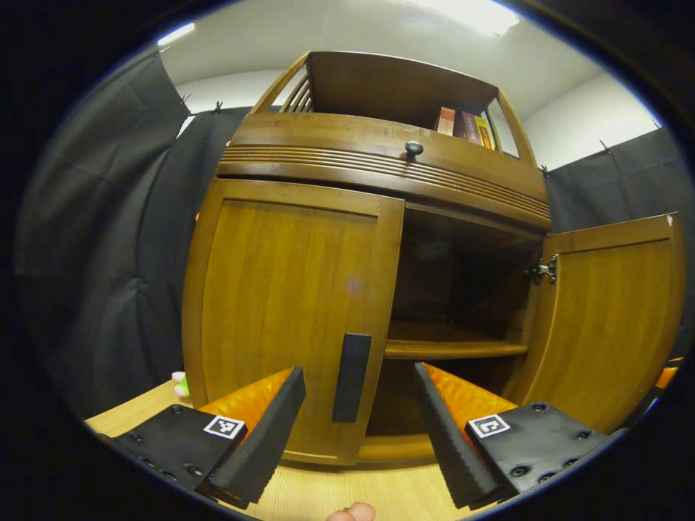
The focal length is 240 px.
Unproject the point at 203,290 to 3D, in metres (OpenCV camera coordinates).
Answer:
(-0.195, 0.045, 0.268)

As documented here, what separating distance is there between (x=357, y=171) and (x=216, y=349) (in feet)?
1.114

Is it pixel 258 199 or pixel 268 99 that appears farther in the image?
pixel 268 99

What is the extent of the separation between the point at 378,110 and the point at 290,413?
0.902 metres

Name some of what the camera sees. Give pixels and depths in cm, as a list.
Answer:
- shoe cabinet (302, 275): 28.2 cm

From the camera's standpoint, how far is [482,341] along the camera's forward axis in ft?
1.146

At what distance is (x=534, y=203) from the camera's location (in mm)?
303

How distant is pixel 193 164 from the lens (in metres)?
0.792

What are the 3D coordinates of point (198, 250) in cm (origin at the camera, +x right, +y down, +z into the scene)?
(-20.4, -1.7, 27.1)

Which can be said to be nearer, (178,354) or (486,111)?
(486,111)

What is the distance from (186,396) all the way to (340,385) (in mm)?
520

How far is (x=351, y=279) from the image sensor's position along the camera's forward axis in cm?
28.5

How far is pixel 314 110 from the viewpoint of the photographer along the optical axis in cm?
69.8

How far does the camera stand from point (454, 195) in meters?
0.296

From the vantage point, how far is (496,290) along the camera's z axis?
0.432 metres

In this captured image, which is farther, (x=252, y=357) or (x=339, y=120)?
(x=339, y=120)

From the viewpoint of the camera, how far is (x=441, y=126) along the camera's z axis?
0.475 meters

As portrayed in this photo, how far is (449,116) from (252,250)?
626 mm
